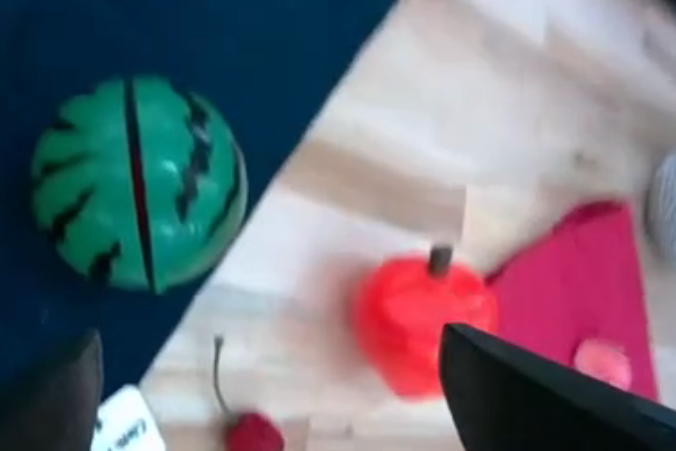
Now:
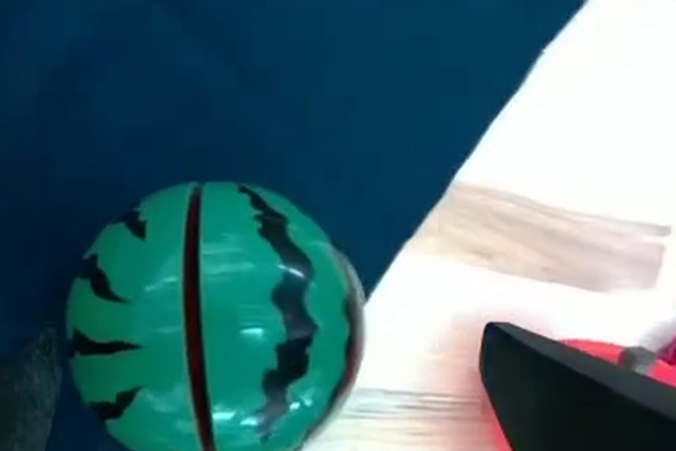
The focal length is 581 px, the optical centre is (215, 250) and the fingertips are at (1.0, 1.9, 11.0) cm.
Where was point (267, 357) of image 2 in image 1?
[178, 184]
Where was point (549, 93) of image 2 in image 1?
[369, 82]
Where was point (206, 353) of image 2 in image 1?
[144, 167]
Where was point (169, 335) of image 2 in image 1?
[116, 155]
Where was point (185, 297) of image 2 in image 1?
[128, 133]
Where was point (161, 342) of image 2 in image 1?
[110, 159]
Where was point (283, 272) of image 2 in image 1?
[194, 136]
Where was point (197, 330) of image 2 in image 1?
[138, 153]
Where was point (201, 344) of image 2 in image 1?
[140, 162]
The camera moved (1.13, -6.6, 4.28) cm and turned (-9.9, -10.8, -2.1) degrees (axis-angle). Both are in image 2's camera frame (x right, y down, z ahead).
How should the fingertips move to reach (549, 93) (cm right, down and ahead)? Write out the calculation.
In image 1: (369, 82)
Lens distortion: small
With the camera's turn undone = (369, 82) rotated by (9.9, 10.8, 2.1) degrees = (520, -43)
Shift in y = -43 − 93 = -136 px
Pixels from centre = -43 − 250 = -293 px
Depth = (focal length × move down − pixels from centre × move ahead) / shift = (581 × (-6.6) − (-293) × 4.28) / (-136) = (-3834.6 − (-1254.04)) / (-136) = -2580.56 / (-136) = 19.0 cm
Right of the camera ≈ 11.1 cm
Down from the camera ≈ -5.2 cm
Offset = (right, down, depth) − fingertips = (11.1, -5.2, 19.0) − (1.0, 1.9, 11.0) = (10.1, -7.1, 8.0) cm
Between the fingers? no
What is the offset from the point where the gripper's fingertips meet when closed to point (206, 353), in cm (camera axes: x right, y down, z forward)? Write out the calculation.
In image 1: (144, 167)
Lens distortion: small
With the camera's turn undone = (144, 167) rotated by (9.9, 10.8, 2.1) degrees = (259, 61)
Shift in y = 61 − 353 = -292 px
Pixels from centre = 61 − 250 = -189 px
Depth = (focal length × move down − pixels from centre × move ahead) / shift = (581 × (-6.6) − (-189) × 4.28) / (-292) = (-3834.6 − (-808.92)) / (-292) = -3025.68 / (-292) = 10.4 cm
Right of the camera = (x − centre x) × depth / focal length = (206 − 215) × 10.4 / 581 = -0.2 cm
Down from the camera = (y − centre y) × depth / focal length = (353 − 250) × 10.4 / 581 = 1.8 cm
Offset = (right, down, depth) − fingertips = (-0.2, 1.8, 10.4) − (1.0, 1.9, 11.0) = (-1.2, -0.1, -0.6) cm
Between the fingers? yes
